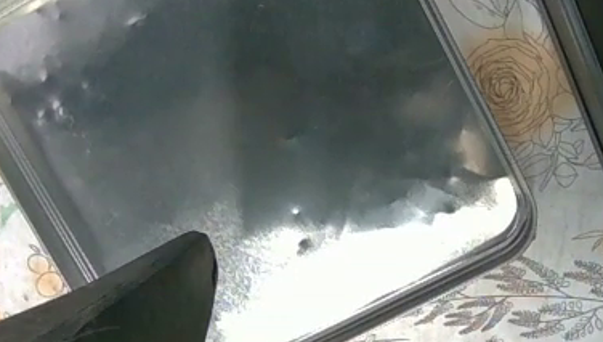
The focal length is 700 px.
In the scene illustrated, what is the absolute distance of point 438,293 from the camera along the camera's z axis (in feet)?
0.92

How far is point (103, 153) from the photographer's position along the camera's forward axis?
303mm

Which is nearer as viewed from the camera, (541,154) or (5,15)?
(541,154)

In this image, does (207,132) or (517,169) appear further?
(207,132)

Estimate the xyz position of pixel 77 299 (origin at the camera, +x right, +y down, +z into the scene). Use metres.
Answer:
(-0.033, 0.019, 0.111)

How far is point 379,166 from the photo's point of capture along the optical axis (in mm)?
279

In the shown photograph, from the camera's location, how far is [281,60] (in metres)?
0.28

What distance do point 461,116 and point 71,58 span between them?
15.9 cm

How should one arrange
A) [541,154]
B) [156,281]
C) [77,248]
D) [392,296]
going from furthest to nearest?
1. [77,248]
2. [392,296]
3. [541,154]
4. [156,281]

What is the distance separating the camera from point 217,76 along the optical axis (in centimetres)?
28.7

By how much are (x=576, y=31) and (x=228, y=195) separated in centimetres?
15.4

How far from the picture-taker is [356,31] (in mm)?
272

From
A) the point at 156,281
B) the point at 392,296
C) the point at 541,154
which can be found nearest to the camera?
the point at 156,281

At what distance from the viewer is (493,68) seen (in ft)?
0.86

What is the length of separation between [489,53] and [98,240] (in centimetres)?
18.0

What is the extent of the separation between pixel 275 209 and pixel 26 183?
106 millimetres

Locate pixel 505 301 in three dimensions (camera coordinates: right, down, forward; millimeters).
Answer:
(84, 54, 278)

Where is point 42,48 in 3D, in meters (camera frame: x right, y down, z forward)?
(-0.103, -0.050, 0.300)

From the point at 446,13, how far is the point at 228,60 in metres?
0.09

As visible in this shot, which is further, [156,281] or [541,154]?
[541,154]

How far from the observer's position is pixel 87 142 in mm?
303

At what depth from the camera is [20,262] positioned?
0.32 meters
